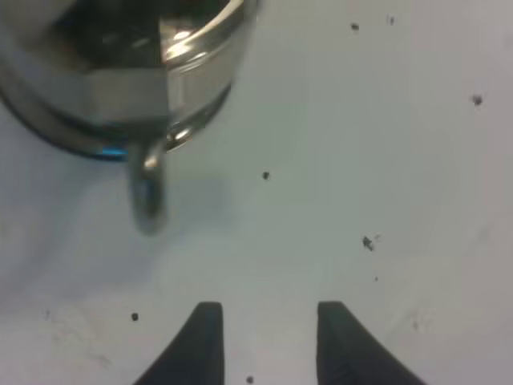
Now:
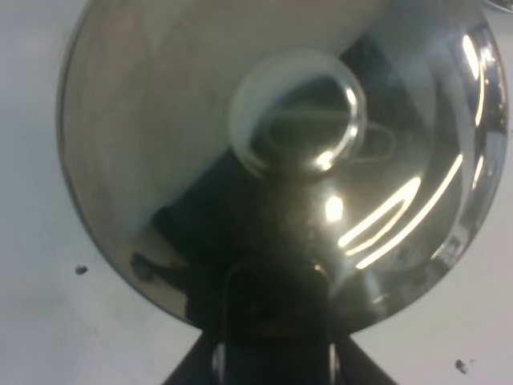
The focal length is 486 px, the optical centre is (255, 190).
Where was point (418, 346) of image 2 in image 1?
[331, 231]
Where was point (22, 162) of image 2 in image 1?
out of view
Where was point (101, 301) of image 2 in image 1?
out of view
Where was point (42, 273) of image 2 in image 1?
out of view
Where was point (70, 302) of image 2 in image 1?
out of view
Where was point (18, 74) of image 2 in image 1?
out of view
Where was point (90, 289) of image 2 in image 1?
out of view
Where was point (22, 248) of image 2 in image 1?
out of view
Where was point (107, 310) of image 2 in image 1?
out of view
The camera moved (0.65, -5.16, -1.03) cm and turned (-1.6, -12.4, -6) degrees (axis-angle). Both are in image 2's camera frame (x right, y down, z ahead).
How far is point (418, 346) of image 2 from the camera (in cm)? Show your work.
Match in image 1: (331, 231)
Lens distortion: small
With the camera's turn undone = (331, 231) rotated by (1.6, 12.4, 6) degrees = (439, 233)
Shift in y = 233 - 346 = -113 px
Pixels from centre = 233 - 190 = 43 px
Depth = (focal length × move down - pixels from centre × move ahead) / shift = (486 × (-5.16) - 43 × (-1.03)) / (-113) = (-2507.76 - (-44.29)) / (-113) = -2463.47 / (-113) = 21.8 cm
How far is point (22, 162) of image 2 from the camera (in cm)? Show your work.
Match in image 1: out of view, so can't triangulate
Depth ≈ 21.0 cm
